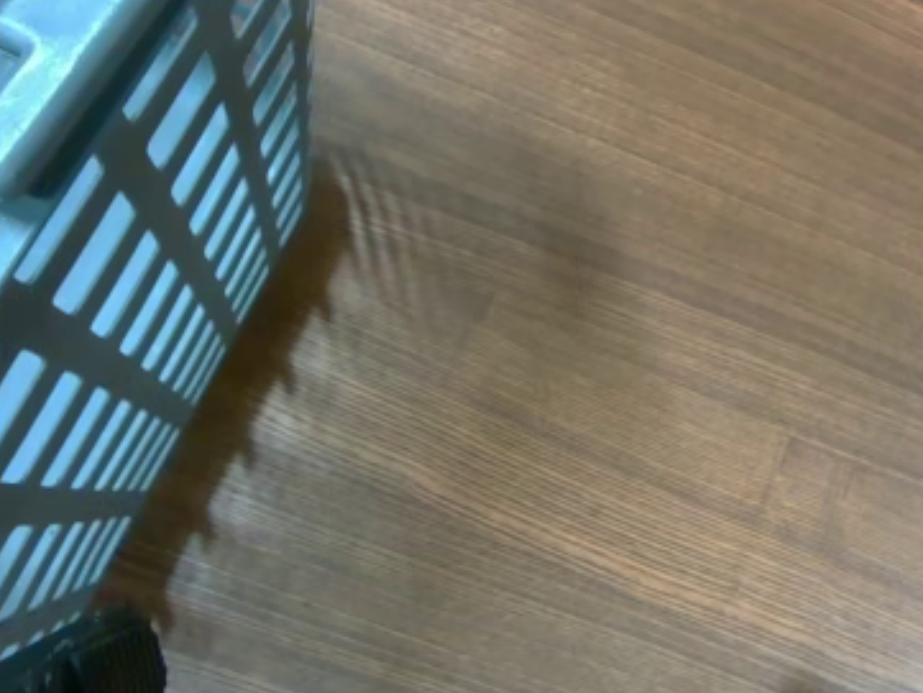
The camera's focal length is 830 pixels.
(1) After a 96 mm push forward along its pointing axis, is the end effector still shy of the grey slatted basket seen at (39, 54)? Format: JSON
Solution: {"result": false}
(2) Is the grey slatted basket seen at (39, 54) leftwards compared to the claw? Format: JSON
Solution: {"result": true}
